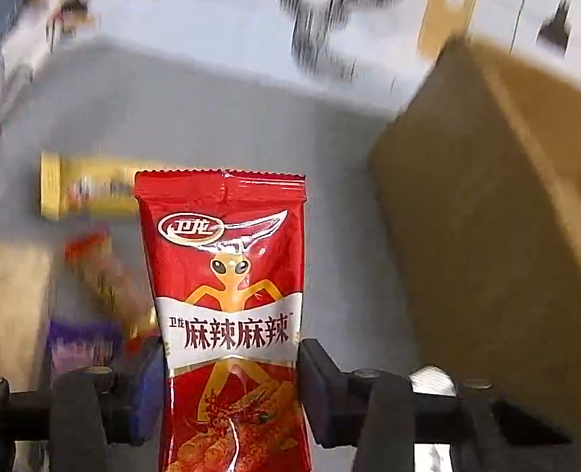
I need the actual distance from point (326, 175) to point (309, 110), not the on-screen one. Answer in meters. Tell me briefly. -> As the crow flies, point (326, 175) to point (309, 110) is 0.071 metres.
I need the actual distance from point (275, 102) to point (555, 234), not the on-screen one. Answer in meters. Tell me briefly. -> As the crow flies, point (275, 102) to point (555, 234) is 0.247 metres.
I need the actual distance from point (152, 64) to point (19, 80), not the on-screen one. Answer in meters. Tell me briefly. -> As the crow flies, point (152, 64) to point (19, 80) is 0.105 metres.
